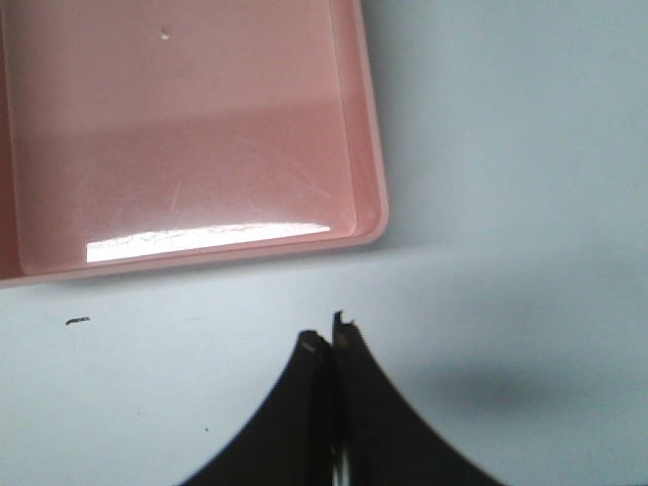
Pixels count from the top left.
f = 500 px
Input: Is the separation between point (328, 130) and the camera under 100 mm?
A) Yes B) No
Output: B
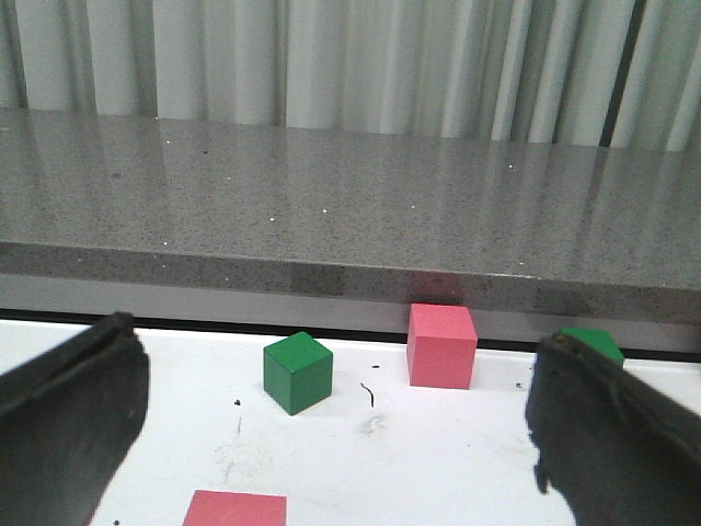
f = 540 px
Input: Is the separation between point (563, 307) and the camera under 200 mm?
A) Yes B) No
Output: B
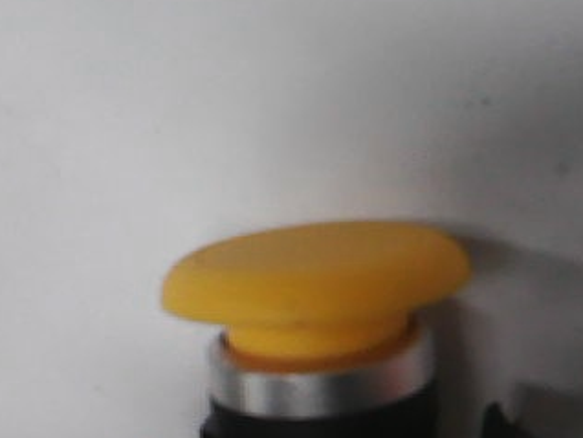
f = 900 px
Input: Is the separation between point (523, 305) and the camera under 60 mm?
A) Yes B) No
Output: B
